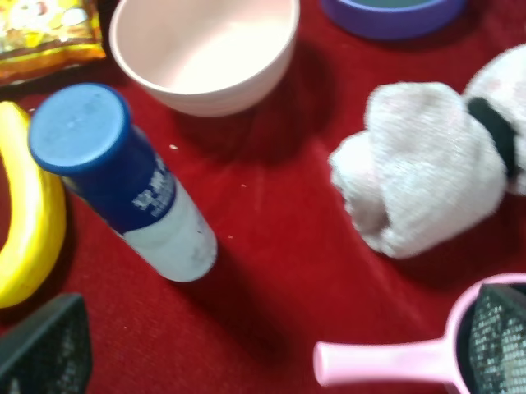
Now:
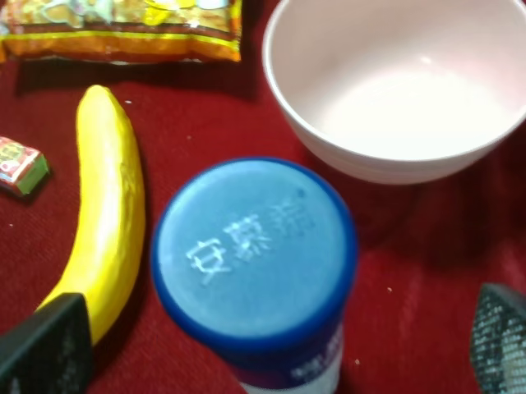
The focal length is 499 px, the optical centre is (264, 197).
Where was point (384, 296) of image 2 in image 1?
[240, 191]
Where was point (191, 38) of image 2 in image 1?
[65, 49]
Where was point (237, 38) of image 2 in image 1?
[100, 40]
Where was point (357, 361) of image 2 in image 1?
[230, 236]
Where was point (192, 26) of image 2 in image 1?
[63, 40]
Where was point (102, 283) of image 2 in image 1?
[37, 230]
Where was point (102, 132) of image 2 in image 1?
[13, 132]
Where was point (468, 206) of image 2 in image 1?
[288, 118]
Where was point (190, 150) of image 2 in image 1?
hidden
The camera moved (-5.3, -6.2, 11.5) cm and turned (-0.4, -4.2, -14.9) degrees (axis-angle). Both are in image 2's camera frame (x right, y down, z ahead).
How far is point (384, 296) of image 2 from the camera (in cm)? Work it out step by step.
In image 1: (240, 191)
Lens distortion: small
Without the rotation = (240, 191) rotated by (0.4, 4.2, 14.9) degrees = (279, 186)
Disparity in y = 186 - 296 = -110 px
Pixels from centre = 186 - 197 = -11 px
Depth = (focal length * move down - pixels from centre * move ahead) / disparity = (499 * (-6.2) - (-11) * 11.5) / (-110) = (-3093.8 - (-126.5)) / (-110) = -2967.3 / (-110) = 27.0 cm
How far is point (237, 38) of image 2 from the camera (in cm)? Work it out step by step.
In image 1: (100, 40)
Lens distortion: small
Without the rotation = (100, 40) rotated by (0.4, 4.2, 14.9) degrees = (184, 7)
Disparity in x = 184 - 237 = -53 px
Pixels from centre = 184 - 264 = -80 px
Depth = (focal length * move right - pixels from centre * move ahead) / disparity = (499 * (-5.3) - (-80) * 11.5) / (-53) = (-2644.7 - (-920)) / (-53) = -1724.7 / (-53) = 32.5 cm
